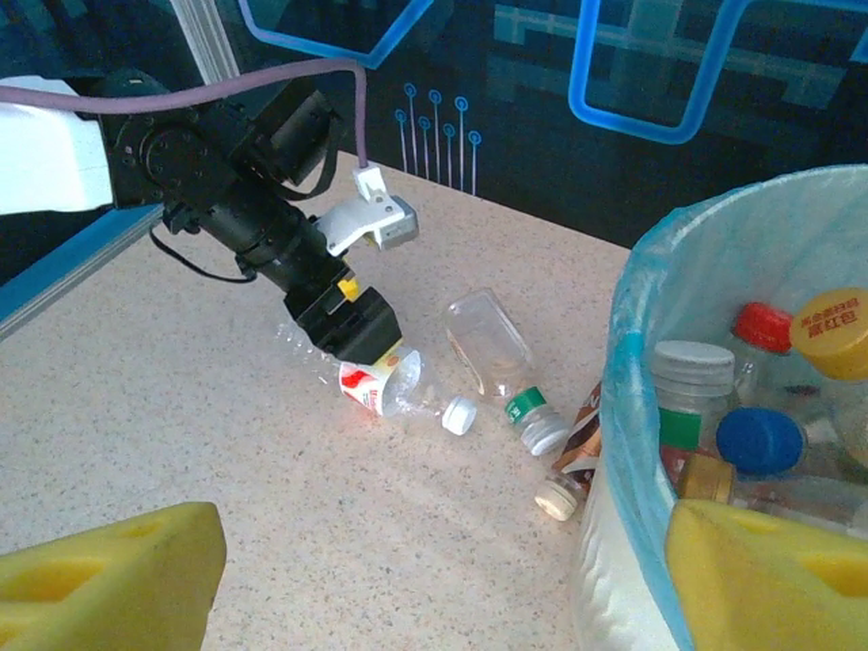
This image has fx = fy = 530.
<question>Farther from the gripper's fingertips: the red cap at x=761, y=324 or the white cap at x=459, y=414?</question>
<answer>white cap</answer>
<question>Which direction, right or left, takes the gripper farther from the yellow cap at x=830, y=328?</question>
<answer>left</answer>
<question>Against the white cap at x=459, y=414 as a reference, what is the depth of the bin at x=781, y=240 relative to the camera? Answer farther or closer.</question>
<answer>closer</answer>
<question>To close up the space between the gripper and the bin at x=781, y=240, which way should the gripper move sideways?</question>
<answer>right</answer>
<question>What depth direction, closer to the camera or farther from it, takes the red cap at x=761, y=324 to the yellow cap at x=830, y=328?</question>
<answer>closer</answer>
<question>If the white cap at x=459, y=414 is your reference, is the bin at x=781, y=240 up or down in this image?</question>
<answer>up</answer>
